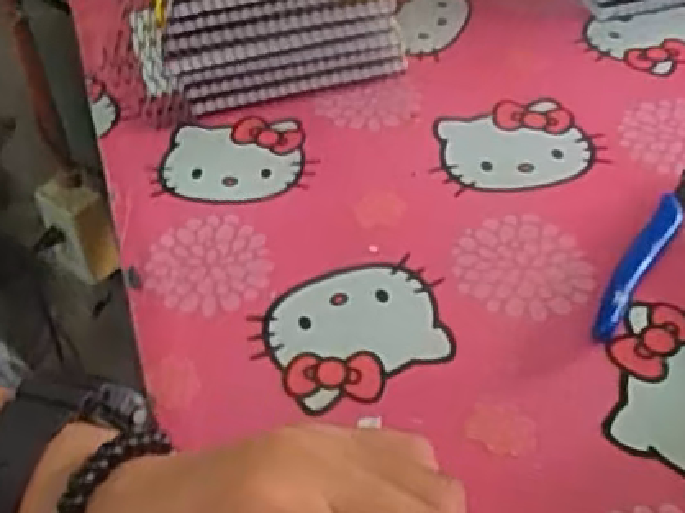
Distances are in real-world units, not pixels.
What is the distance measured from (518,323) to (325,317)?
87 millimetres

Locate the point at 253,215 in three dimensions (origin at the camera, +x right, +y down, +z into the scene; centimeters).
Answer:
(-4.6, -2.2, 49.2)

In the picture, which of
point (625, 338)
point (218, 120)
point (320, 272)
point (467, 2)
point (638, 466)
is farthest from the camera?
point (467, 2)

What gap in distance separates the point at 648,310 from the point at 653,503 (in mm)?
95

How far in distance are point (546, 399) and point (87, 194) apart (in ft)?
2.649

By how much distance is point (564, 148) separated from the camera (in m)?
0.508

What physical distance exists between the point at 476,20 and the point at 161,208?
24.9 centimetres

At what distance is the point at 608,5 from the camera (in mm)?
595

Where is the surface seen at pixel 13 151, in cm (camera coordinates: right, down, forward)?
(-62.3, -19.9, 177.8)

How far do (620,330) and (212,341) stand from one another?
18.1 centimetres

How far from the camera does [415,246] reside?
1.529 feet

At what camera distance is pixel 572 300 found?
1.427ft

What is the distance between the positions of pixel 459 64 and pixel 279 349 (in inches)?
9.22

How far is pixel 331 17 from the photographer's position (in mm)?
523

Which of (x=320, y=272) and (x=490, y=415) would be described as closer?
(x=490, y=415)

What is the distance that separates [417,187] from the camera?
0.500 m

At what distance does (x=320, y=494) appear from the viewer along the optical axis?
244mm

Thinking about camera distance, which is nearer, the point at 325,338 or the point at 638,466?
the point at 638,466

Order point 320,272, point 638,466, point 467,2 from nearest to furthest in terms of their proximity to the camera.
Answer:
point 638,466, point 320,272, point 467,2

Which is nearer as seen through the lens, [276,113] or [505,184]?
[505,184]

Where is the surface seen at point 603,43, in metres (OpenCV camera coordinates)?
(0.160, -0.131, 0.578)

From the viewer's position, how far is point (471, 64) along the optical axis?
572 millimetres

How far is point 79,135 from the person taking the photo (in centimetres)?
100.5
